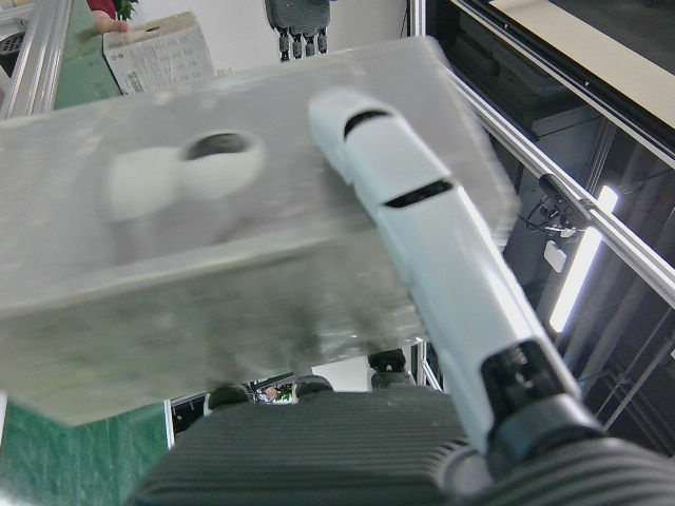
Give me the range from the camera to the box near (x=233, y=233). Reply in plain English.
The depth of the box near (x=233, y=233) is 16.0 cm.
The point at (x=122, y=180): less than 40 cm from camera? Answer yes or no.
Yes
For this photo, is the point at (x=325, y=230) or the point at (x=479, y=477) closer to the camera? Reply in plain English.
In this photo, of the point at (x=325, y=230) and the point at (x=479, y=477), the one closer to the camera is the point at (x=479, y=477).
